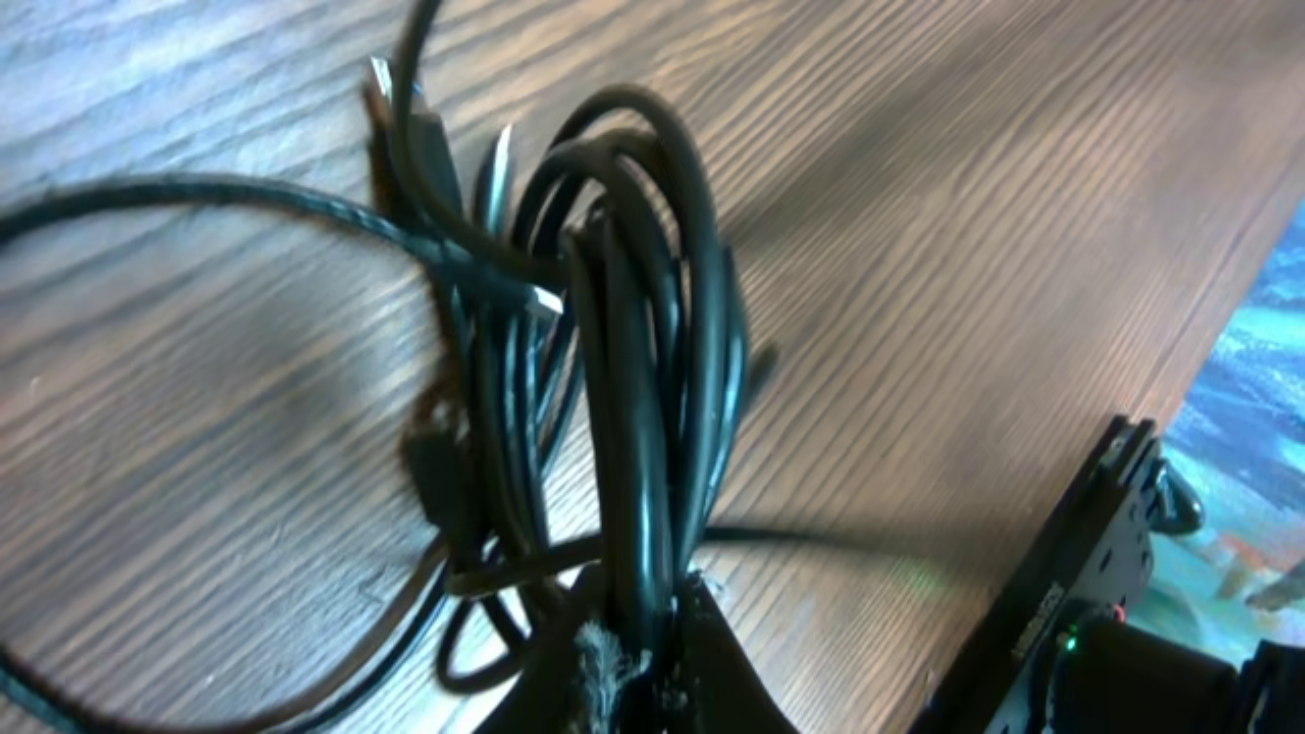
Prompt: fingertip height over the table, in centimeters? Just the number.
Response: 9.3

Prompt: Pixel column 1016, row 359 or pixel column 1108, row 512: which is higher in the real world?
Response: pixel column 1108, row 512

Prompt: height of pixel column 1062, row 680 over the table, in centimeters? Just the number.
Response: 4.4

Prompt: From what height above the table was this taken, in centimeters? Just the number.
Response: 16.8

